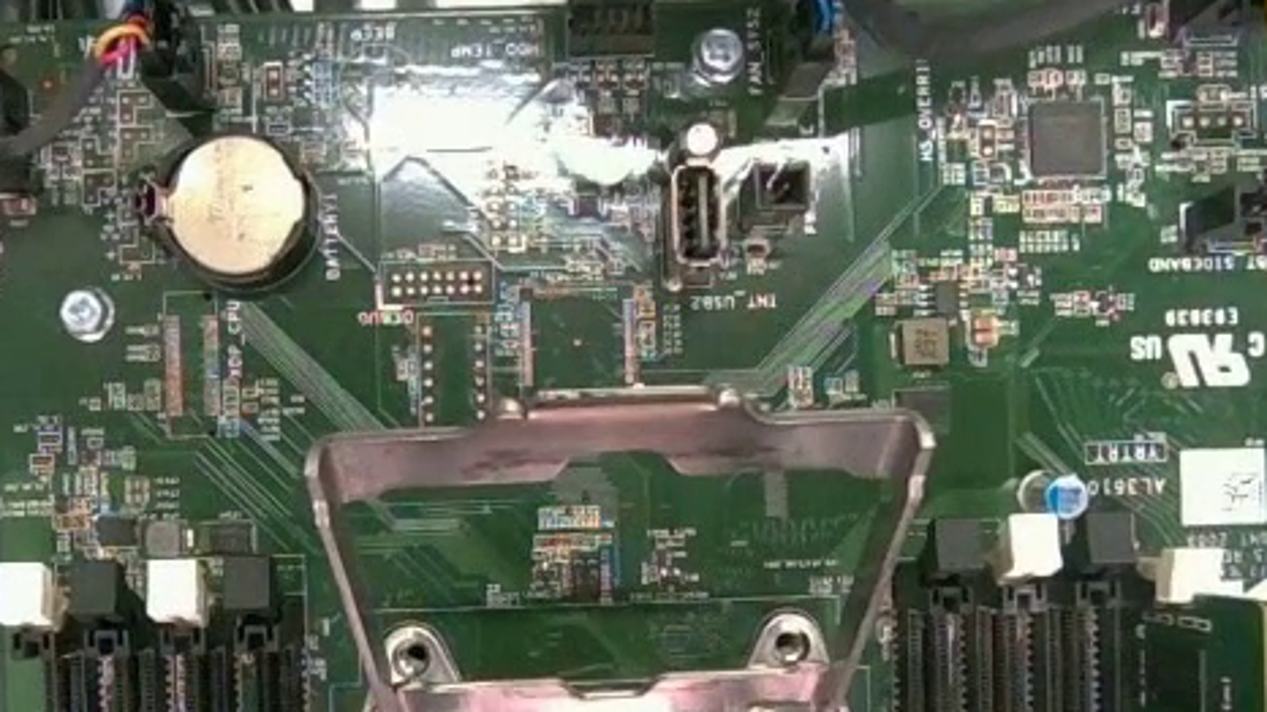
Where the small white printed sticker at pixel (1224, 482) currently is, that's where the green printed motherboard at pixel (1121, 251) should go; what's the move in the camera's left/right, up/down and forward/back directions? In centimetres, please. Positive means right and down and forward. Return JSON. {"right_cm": 1.6, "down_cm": 3.5, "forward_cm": 0.0}
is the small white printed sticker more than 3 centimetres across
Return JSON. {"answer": false}
